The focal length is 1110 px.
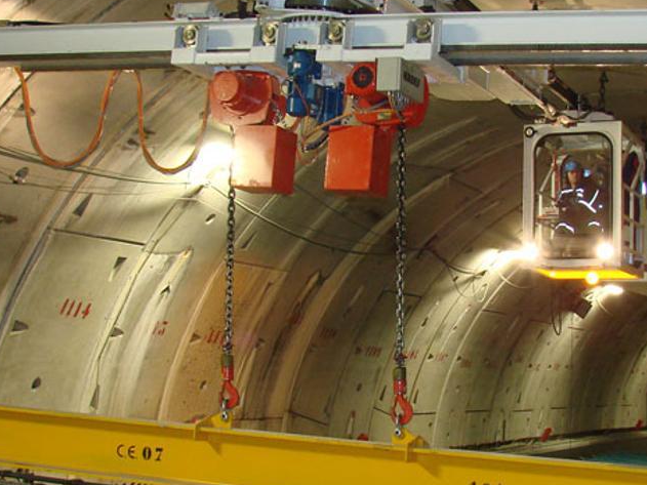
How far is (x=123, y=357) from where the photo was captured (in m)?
10.1

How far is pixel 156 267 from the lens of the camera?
10.1 m

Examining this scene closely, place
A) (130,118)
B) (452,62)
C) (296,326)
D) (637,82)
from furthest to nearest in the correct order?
1. (296,326)
2. (637,82)
3. (130,118)
4. (452,62)

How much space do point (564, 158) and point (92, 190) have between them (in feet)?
12.9

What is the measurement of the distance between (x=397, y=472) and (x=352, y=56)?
2.14m

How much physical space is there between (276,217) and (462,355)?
6538 millimetres

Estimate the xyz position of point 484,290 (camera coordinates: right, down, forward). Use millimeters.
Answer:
(2363, 707, 16193)

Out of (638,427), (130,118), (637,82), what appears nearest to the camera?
(130,118)

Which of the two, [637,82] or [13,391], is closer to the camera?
[13,391]

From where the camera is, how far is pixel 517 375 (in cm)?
1903

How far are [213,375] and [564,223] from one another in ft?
13.6

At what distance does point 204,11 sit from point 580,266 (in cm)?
452

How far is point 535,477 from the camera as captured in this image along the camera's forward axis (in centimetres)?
545

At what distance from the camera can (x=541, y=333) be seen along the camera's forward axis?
19.2m

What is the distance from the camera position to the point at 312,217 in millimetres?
11593

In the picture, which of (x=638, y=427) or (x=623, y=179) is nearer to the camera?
(x=623, y=179)

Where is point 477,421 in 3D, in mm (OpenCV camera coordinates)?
(2467, 2875, 17739)

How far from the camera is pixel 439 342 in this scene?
15914mm

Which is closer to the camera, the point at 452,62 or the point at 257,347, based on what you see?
the point at 452,62

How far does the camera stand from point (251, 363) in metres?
12.1

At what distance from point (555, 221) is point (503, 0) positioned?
1955mm

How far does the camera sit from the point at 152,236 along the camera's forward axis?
385 inches

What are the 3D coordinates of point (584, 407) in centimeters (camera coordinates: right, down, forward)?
(537, 339, 2261)
